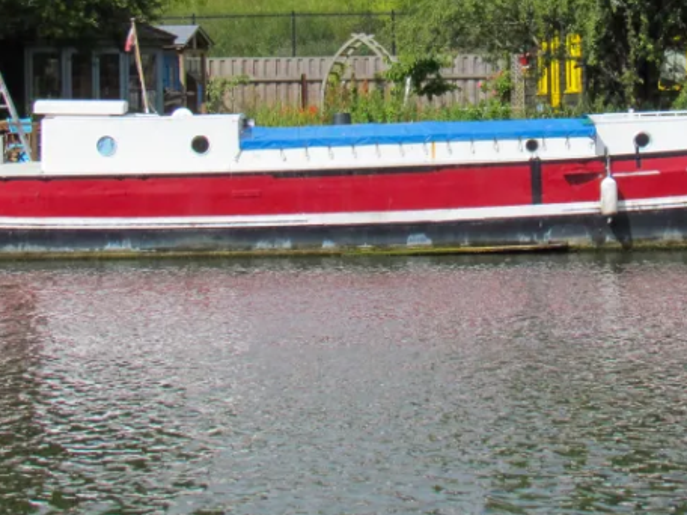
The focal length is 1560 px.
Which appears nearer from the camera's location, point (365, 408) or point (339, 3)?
point (365, 408)

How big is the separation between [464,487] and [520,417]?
7.70 feet

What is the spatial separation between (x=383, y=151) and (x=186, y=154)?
3543 millimetres

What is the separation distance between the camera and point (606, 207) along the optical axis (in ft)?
88.5

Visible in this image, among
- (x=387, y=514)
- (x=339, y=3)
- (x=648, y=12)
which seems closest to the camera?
(x=387, y=514)

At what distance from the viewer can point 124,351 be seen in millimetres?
19343

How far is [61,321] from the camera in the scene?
21.6 m

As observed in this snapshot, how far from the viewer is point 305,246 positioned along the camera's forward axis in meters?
28.0

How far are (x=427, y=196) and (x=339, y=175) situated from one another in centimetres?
159

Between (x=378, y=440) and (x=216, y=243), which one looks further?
(x=216, y=243)

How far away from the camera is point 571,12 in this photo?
32.6m

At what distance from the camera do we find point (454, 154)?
27521 mm

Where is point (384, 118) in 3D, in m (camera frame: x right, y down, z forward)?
(0.91, -3.07, 34.37)

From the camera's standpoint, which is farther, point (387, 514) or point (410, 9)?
point (410, 9)

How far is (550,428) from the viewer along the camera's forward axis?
14.7m

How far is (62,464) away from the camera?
14.2 metres

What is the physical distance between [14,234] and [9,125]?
2183 mm

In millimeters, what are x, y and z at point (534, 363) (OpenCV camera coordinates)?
(2159, 1201, 17721)

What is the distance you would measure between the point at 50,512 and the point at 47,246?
16013mm

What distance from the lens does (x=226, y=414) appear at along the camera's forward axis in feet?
51.5

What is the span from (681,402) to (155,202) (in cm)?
1432

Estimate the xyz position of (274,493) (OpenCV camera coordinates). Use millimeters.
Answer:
(-557, 1925, 12983)

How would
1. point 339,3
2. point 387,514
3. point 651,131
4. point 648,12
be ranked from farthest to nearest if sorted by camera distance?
point 339,3, point 648,12, point 651,131, point 387,514
